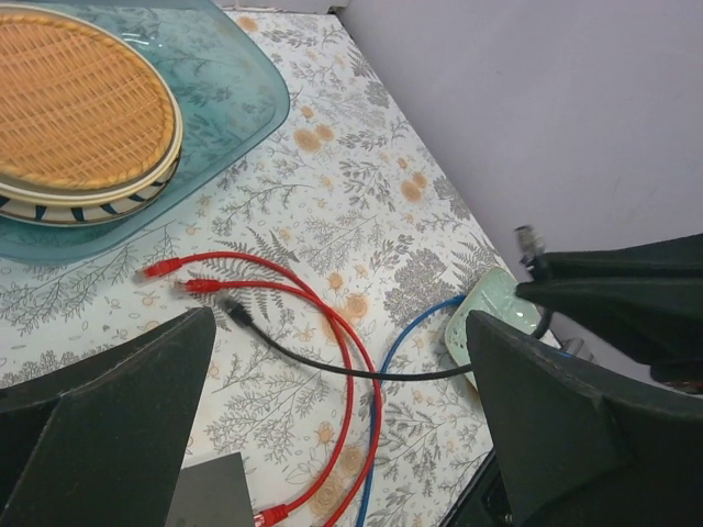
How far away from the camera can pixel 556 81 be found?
0.63 metres

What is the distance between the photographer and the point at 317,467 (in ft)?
1.33

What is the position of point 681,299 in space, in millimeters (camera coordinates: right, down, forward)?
(139, 13, 175)

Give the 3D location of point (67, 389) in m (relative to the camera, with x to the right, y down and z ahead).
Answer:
(-0.050, 0.022, 0.078)

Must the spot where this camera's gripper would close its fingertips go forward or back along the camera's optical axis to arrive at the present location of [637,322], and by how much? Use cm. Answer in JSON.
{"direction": "forward", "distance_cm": 4.8}

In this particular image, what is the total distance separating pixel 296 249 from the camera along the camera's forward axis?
1.652 ft

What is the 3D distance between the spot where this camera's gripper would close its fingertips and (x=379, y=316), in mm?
384

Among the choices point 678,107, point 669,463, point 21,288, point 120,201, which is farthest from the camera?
point 678,107

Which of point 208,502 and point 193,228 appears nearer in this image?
point 208,502

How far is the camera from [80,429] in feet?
0.25

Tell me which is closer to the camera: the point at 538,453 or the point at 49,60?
the point at 538,453

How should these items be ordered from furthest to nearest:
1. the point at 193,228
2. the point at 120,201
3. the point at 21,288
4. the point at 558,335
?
the point at 558,335 > the point at 193,228 > the point at 120,201 > the point at 21,288

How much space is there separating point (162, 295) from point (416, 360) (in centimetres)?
30.4

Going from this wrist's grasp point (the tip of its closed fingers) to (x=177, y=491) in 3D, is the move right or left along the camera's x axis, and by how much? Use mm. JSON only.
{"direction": "left", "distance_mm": 122}

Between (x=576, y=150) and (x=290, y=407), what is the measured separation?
55.4 centimetres

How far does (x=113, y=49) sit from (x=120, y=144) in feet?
0.34

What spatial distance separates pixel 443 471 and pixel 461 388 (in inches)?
4.32

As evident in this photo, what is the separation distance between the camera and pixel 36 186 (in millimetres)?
328

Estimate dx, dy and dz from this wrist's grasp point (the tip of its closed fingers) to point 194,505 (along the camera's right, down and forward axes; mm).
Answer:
(-110, 161, 171)

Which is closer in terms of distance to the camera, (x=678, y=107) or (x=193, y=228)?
(x=193, y=228)

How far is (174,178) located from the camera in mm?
452

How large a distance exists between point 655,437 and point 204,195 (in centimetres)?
46.4

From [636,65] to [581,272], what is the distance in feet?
1.72

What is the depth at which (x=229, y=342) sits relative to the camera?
0.41m

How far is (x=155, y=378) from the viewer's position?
10.5 cm

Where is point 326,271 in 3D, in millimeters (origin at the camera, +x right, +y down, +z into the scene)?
(-19, 5, 513)

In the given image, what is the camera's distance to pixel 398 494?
17.32 inches
